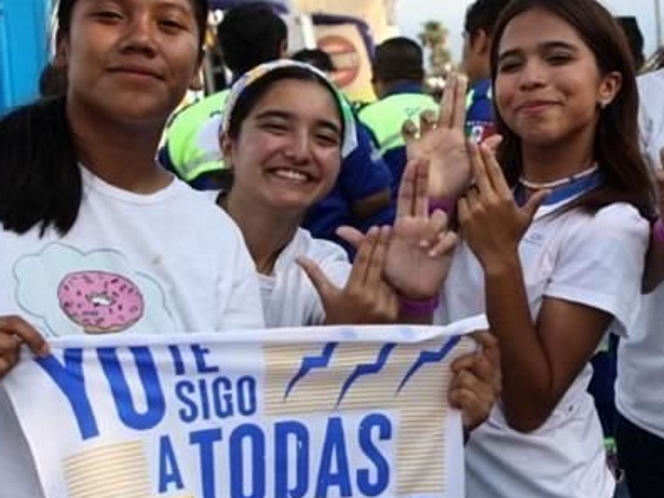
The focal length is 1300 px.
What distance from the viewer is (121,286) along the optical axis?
2.18 metres

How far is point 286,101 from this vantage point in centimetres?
279

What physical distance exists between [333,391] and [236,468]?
0.22 meters

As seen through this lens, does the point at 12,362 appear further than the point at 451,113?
No

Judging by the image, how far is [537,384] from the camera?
2335mm

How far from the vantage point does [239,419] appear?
2299 mm

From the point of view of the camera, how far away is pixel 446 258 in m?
2.44

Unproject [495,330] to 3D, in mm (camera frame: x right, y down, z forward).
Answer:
(296, 148, 2342)

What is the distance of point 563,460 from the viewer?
243cm

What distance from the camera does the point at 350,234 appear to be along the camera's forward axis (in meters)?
2.56

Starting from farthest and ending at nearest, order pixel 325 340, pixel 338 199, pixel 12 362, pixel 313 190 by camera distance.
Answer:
pixel 338 199, pixel 313 190, pixel 325 340, pixel 12 362

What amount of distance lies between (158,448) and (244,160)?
0.79m

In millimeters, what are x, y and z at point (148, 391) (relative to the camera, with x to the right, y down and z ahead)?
(-302, 237, 2198)

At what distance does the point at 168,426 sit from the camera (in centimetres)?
223

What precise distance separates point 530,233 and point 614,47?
0.41m

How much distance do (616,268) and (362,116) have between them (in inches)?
153

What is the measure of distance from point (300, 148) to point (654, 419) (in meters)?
0.97

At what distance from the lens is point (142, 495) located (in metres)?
2.17

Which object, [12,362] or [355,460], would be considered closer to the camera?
[12,362]

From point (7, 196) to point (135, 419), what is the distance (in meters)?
0.42

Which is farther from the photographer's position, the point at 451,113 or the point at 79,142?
the point at 451,113

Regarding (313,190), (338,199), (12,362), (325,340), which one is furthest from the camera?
(338,199)

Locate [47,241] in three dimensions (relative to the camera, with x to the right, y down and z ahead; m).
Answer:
(-0.45, -0.01, 2.11)
